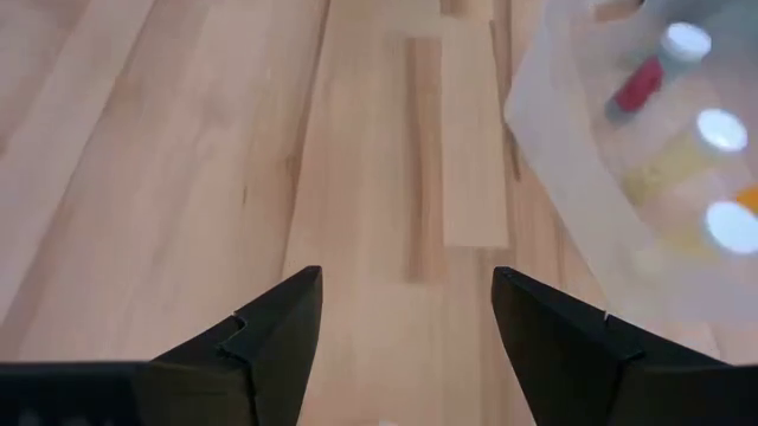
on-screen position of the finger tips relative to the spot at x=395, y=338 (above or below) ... Above.
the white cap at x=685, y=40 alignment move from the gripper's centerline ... 17.8 cm right / 7.4 cm up.
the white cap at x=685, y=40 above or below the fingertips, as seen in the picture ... Above.
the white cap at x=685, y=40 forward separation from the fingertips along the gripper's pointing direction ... 16.0 cm.
